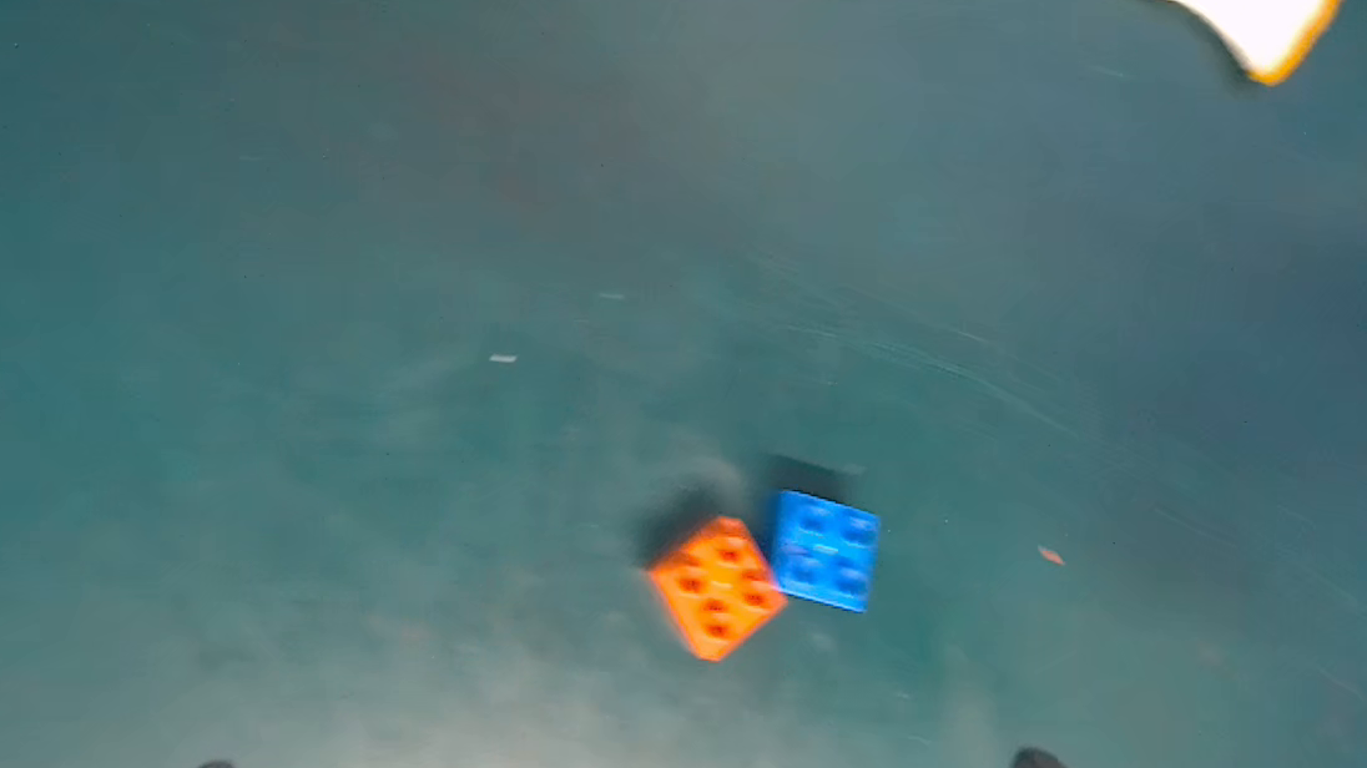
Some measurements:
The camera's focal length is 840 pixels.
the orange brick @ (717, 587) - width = 0.035 meters
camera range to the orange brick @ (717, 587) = 0.274 meters
